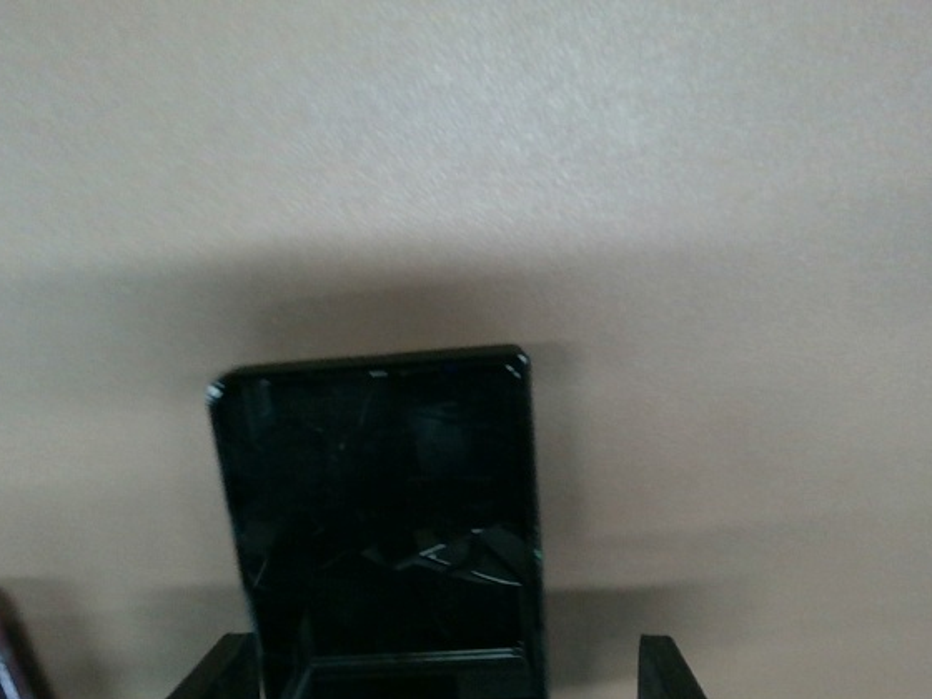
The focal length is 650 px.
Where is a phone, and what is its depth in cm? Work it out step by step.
Position in the image: (378, 475)
Edge pixels: (244, 590), (540, 571)
Span in the image = √((540 − 244)² + (590 − 571)²) = 297 px
True span ≈ 6.7 cm
Depth = focal length × true span ÷ span in the image = 650 × 6.7 ÷ 297 = 14.7 cm
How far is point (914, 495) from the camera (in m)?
0.168
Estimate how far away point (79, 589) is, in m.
0.163
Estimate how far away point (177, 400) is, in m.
0.151
